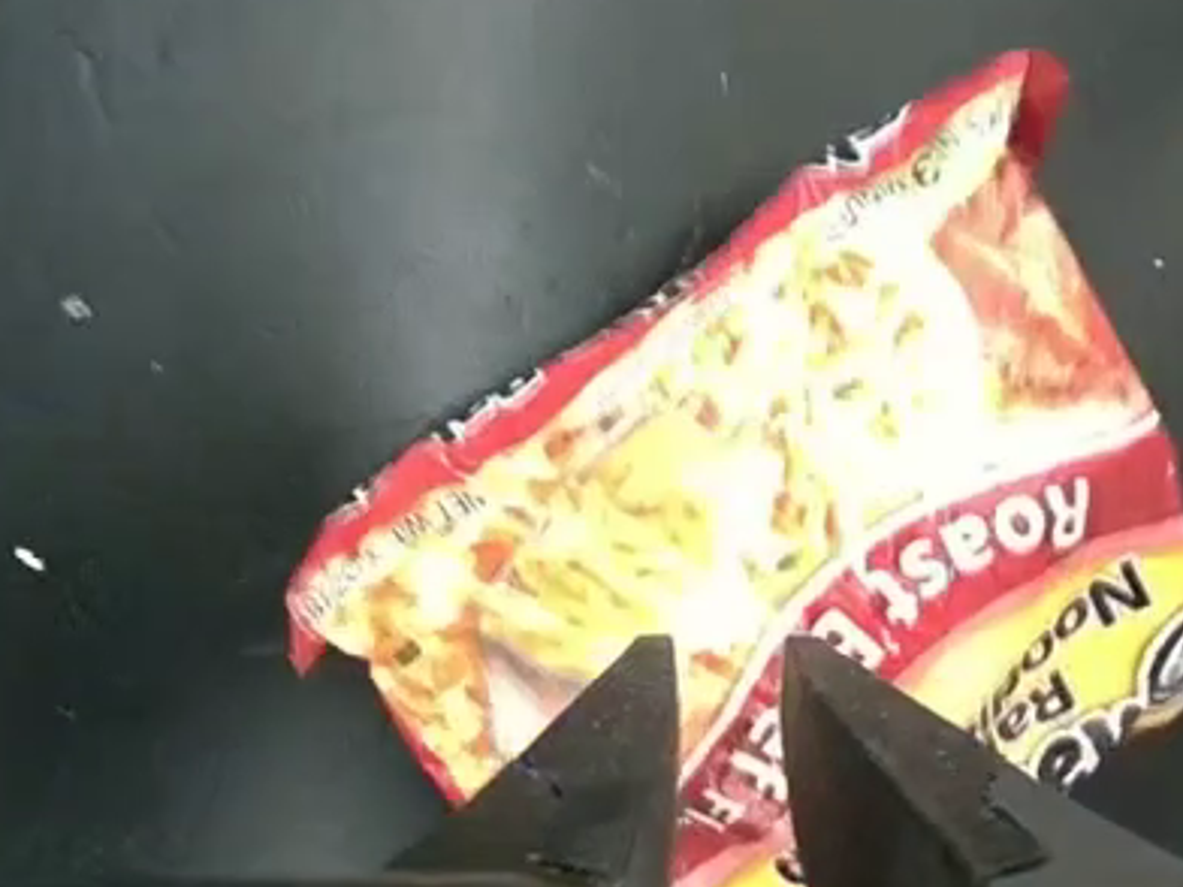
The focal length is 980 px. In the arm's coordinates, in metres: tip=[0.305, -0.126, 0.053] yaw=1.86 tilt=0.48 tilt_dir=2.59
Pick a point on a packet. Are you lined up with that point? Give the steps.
Packet: pixel (846, 454)
Where the gripper would land: (691, 660)
Offset right in the picture ≈ 0.021 m
Offset up in the picture ≈ 0.026 m
Picture right, in the arm's axes = (cos(yaw), sin(yaw)) = (cos(1.86), sin(1.86)) = (-0.285, 0.958)
Picture up, in the arm's axes = (-sin(yaw), cos(yaw)) = (-0.958, -0.285)
Move = offset right · picture right + offset up · picture up = 0.021 · (-0.285, 0.958) + 0.026 · (-0.958, -0.285) = (-0.031, 0.013) m
New position = tip + move = (0.305, -0.126) + (-0.031, 0.013) = (0.274, -0.113) m
Distance to move = √((-0.031)² + 0.013²) = 0.034 m
Lined up (within 0.02 m)? 0.034 ≥ 0.02, so no
